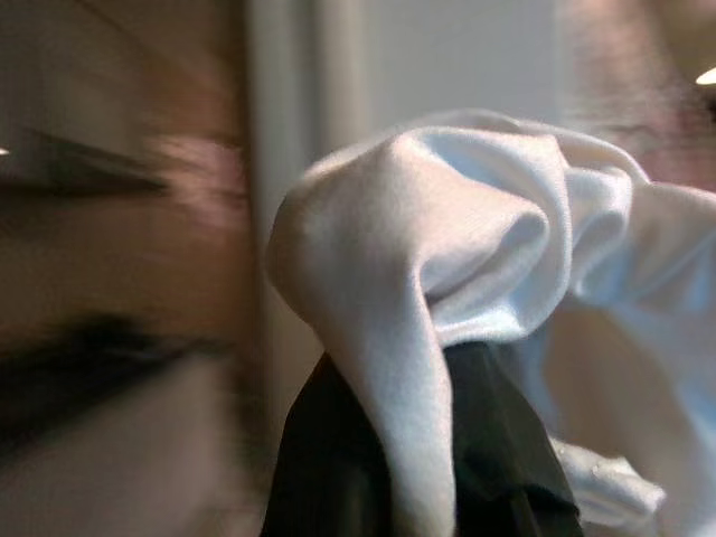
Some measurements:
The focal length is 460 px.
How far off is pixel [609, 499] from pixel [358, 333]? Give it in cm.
About 6.3 cm apart.
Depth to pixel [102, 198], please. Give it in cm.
I'd estimate 84.1 cm.
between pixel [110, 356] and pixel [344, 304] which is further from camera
The farther one is pixel [110, 356].
